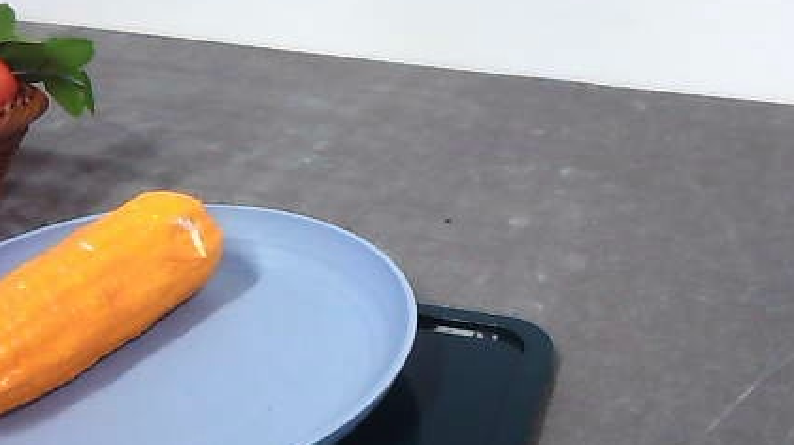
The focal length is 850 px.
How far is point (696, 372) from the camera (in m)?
0.372
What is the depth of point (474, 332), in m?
0.385
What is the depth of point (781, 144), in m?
0.624
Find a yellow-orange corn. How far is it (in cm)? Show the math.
Position in the image: (70, 304)
Opposite edges: (29, 260), (96, 363)
Apparent span = √((96 - 29)² + (363 - 260)²) = 123 px
True span ≈ 4.5 cm
Depth = focal length × true span / apparent span = 850 × 4.5 / 123 = 31.1 cm
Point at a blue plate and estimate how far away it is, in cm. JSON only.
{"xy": [274, 385], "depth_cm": 33.7}
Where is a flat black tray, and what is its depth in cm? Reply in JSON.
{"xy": [444, 442], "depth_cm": 32.0}
